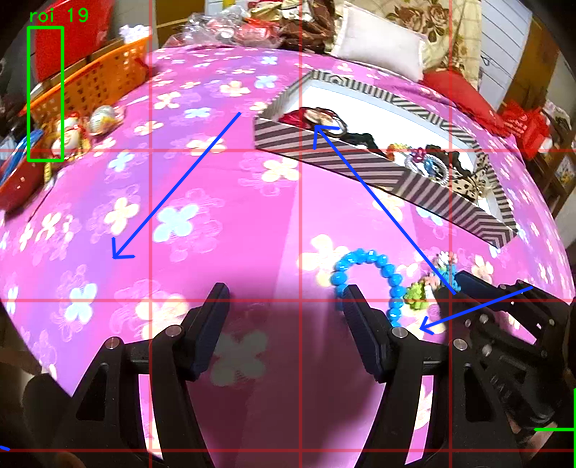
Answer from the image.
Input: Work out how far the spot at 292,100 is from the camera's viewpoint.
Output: Around 26.4 cm.
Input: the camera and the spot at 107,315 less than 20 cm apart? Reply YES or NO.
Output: YES.
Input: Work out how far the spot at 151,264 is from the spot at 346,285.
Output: Around 14.1 cm.
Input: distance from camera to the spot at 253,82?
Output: Around 30.5 cm.
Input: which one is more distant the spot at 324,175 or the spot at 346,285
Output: The spot at 324,175.
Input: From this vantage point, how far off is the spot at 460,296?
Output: Around 12.6 cm.
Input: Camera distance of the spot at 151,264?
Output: Around 14.3 cm.
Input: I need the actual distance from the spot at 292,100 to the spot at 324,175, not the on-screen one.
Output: Around 14.3 cm.
